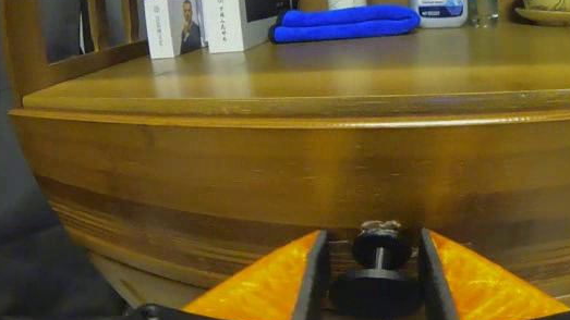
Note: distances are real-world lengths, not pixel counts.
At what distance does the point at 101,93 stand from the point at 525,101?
232 millimetres

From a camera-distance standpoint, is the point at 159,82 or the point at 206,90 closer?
the point at 206,90

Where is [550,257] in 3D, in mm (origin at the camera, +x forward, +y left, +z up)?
(134, -122, -63)

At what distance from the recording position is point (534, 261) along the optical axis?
0.452 feet

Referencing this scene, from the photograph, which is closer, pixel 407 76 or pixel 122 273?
pixel 407 76

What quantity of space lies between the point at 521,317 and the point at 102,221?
23.2 cm

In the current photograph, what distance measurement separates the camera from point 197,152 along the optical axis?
160 millimetres

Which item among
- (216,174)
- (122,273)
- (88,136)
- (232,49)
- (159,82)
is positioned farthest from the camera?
(232,49)

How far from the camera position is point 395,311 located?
0.120 metres

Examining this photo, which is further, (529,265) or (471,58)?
(471,58)

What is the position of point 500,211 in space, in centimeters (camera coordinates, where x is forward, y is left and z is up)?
(13.0, -8.8, -2.9)

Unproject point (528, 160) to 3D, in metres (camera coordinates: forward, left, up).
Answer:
(0.116, -0.093, -0.004)

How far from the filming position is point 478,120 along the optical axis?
0.117 m

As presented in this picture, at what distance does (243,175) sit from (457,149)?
90 mm

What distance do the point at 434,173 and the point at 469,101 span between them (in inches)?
1.39

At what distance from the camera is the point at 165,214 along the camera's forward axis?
0.188 metres

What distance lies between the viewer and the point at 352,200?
14.7cm

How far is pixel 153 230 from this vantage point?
19.9 cm

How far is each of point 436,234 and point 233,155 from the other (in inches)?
3.62

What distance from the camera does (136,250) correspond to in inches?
8.55

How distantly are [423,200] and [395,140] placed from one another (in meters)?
0.033

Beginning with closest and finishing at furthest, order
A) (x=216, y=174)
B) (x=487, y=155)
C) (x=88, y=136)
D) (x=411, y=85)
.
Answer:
(x=487, y=155), (x=411, y=85), (x=216, y=174), (x=88, y=136)

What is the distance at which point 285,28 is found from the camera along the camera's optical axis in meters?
0.301
